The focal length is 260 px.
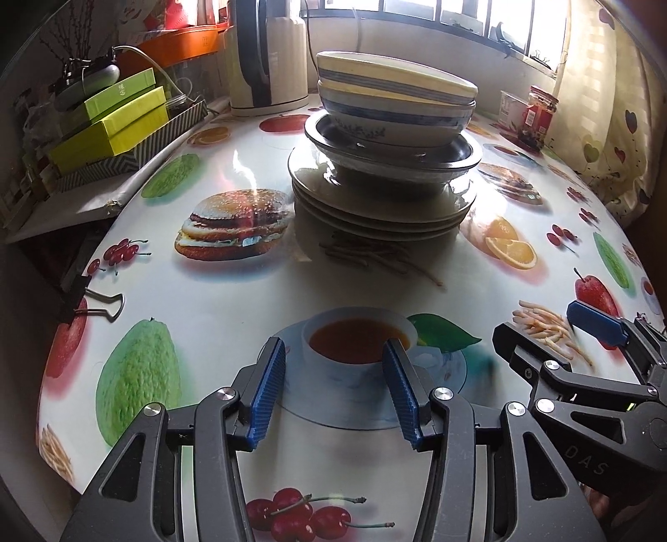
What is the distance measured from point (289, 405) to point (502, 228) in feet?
0.71

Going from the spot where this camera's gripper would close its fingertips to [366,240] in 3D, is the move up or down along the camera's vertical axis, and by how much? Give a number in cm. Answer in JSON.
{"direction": "up", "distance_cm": 6.2}

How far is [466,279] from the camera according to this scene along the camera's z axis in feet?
0.51

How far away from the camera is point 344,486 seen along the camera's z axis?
0.290 feet

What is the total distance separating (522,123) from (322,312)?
563 millimetres

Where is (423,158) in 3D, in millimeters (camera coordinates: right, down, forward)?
(59, -79, 145)

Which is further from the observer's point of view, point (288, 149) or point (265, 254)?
point (288, 149)

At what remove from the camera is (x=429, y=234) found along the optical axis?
155mm

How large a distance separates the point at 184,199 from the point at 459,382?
0.866 ft

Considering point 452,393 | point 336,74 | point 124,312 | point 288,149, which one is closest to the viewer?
point 452,393

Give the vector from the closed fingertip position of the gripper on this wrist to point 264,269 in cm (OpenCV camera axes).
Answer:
(-4.3, -4.2, 2.8)

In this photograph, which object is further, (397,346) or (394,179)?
(394,179)

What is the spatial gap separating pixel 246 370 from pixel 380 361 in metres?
0.07

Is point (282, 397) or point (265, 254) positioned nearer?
point (282, 397)

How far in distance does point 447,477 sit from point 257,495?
9.1 cm

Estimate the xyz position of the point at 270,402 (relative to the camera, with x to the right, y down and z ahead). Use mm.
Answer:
(-24, 47, 89)

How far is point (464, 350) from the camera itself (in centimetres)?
12.6

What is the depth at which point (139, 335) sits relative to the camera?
0.13 metres

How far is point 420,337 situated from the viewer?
5.21 inches

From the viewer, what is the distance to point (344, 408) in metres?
0.11

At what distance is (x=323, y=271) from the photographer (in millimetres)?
158

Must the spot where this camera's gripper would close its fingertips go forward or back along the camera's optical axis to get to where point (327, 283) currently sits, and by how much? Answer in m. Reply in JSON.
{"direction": "forward", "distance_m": 0.023}

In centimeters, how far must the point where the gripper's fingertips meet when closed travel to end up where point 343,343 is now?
0.6

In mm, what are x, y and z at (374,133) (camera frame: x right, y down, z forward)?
(25, -85, 131)

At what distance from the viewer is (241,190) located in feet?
0.69

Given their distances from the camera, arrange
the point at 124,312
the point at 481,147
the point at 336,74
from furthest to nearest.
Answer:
the point at 481,147, the point at 124,312, the point at 336,74

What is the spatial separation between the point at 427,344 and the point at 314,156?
0.516 feet
